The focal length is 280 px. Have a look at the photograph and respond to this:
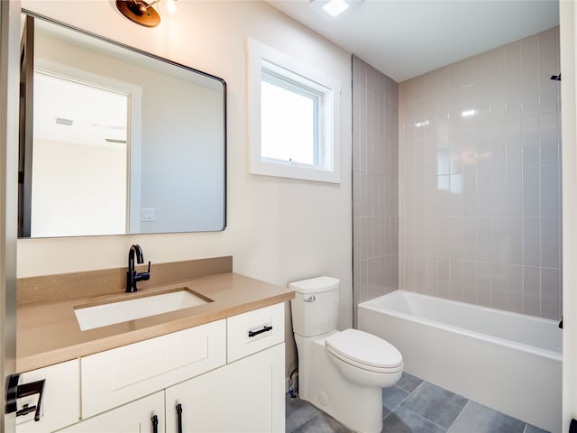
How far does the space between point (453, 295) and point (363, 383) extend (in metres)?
1.57

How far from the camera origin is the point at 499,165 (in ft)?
7.73

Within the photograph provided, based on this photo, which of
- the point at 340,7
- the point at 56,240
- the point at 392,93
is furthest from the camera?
the point at 392,93

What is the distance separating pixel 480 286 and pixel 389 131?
165cm

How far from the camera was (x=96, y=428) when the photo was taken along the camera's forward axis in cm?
75

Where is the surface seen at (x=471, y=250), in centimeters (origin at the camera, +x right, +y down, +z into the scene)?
(162, 30, 252)

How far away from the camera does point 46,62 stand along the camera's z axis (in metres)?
1.10

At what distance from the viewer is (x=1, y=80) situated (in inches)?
13.0

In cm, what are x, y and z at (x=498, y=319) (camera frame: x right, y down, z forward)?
(171, 84, 233)

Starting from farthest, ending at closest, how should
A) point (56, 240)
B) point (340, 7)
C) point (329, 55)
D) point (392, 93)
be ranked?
point (392, 93) → point (329, 55) → point (340, 7) → point (56, 240)

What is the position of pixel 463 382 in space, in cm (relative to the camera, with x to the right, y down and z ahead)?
(119, 112, 193)

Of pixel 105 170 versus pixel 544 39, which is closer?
pixel 105 170

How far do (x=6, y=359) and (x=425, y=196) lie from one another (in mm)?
3014

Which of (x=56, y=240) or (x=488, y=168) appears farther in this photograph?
(x=488, y=168)

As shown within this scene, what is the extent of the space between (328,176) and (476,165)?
4.48 feet

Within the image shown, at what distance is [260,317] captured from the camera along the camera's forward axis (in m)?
1.12

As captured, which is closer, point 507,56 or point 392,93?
point 507,56

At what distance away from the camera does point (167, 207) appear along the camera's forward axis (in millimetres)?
1408

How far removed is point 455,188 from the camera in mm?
2604

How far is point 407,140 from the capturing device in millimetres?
2939

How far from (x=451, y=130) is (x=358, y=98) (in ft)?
3.06

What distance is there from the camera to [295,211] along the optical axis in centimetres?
199

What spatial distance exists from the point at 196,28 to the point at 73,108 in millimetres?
762
